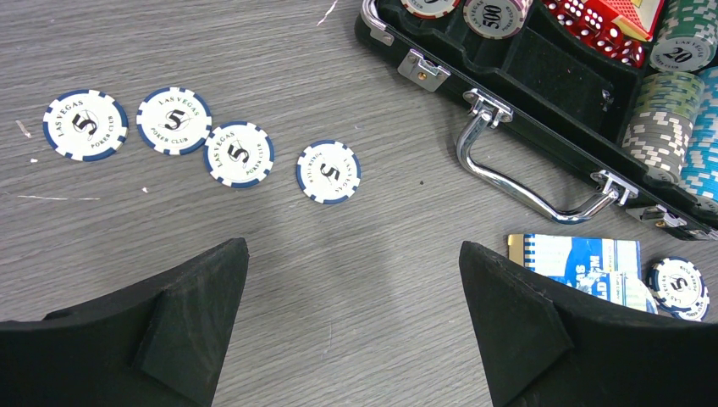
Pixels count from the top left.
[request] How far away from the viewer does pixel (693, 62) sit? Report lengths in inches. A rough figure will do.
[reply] It's about 11 in away.
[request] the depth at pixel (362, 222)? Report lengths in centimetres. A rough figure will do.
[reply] Approximately 23 cm.
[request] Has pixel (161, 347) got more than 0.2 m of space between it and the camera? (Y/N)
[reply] N
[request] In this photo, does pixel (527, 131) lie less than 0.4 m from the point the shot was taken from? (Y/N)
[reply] Y
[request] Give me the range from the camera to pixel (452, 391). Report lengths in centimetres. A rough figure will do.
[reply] Around 23 cm.
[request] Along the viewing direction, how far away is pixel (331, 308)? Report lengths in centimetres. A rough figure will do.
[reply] 22 cm, roughly.
